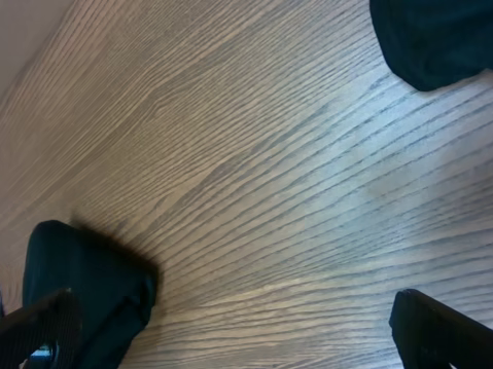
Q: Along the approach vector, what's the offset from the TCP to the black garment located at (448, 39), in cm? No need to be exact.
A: 14 cm
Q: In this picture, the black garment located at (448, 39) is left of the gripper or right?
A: right
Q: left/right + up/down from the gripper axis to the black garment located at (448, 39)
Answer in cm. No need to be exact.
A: 12 cm to the right, 7 cm up
